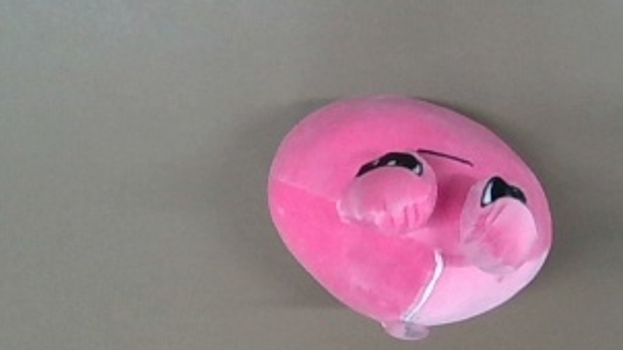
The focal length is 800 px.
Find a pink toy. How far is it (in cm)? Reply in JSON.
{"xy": [407, 206], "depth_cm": 42.4}
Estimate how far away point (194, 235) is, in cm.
60.7
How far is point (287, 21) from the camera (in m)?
0.582
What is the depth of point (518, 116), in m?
0.601
